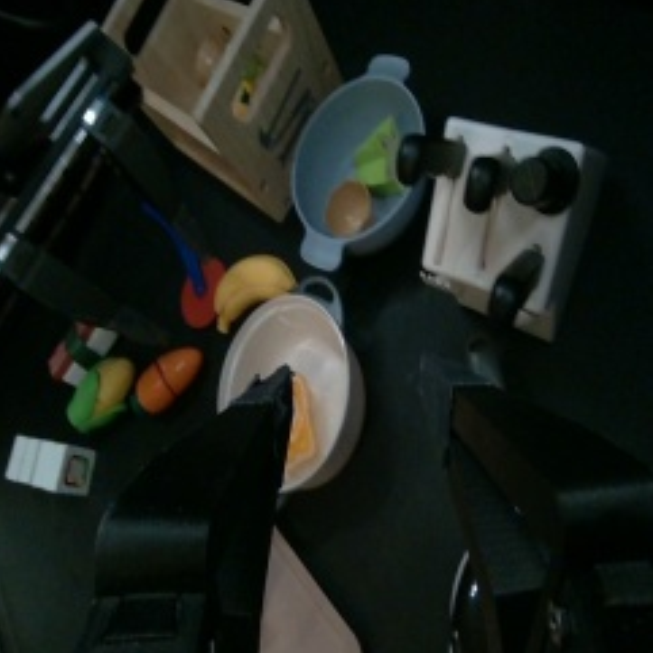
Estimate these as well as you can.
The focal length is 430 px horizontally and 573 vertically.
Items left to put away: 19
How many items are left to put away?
There are 19 items left to put away.
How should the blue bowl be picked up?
Grip it by one of its side handles and keep it level so the things inside don't fall out.
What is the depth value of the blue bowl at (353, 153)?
0.377 meters from the camera.
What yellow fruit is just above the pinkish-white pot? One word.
Banana
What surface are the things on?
A dark, plain tabletop
